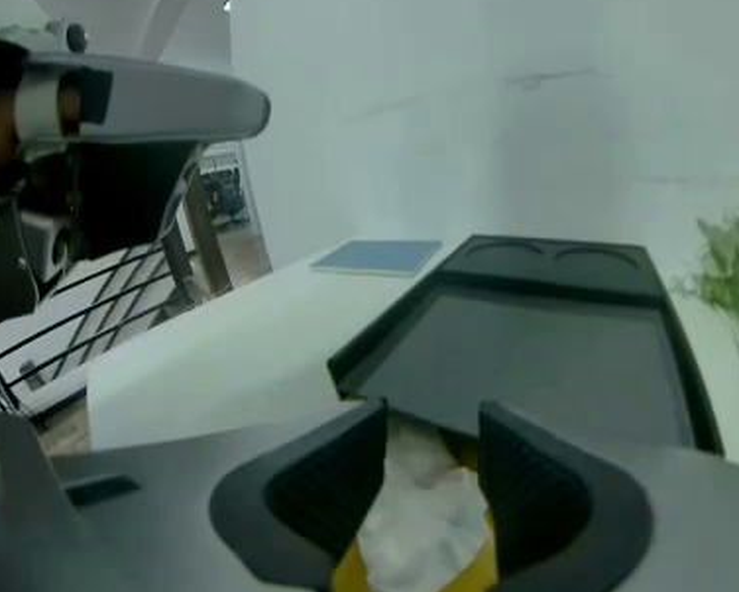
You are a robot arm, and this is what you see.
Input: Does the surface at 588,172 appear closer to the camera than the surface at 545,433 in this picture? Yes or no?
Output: no
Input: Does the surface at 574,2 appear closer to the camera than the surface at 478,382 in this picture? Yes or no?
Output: no
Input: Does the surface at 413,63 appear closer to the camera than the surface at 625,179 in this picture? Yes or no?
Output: no
